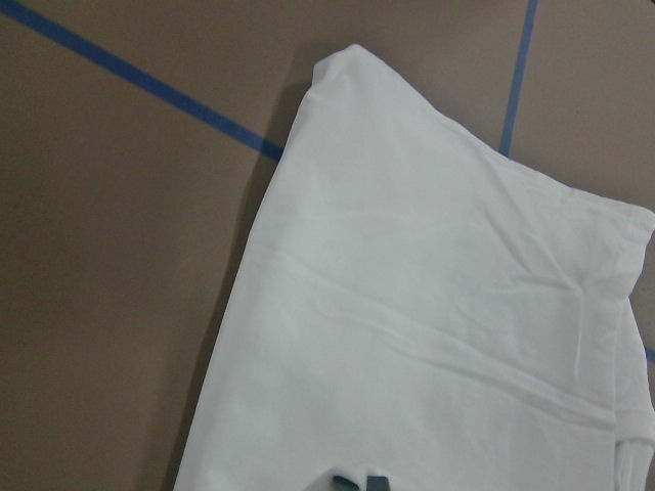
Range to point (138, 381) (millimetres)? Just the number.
242
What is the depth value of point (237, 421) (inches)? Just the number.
10.1
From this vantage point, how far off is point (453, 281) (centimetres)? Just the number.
33.7
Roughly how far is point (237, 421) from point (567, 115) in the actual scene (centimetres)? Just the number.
38.8
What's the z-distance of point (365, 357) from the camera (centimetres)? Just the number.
29.7
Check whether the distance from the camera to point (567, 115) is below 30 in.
yes
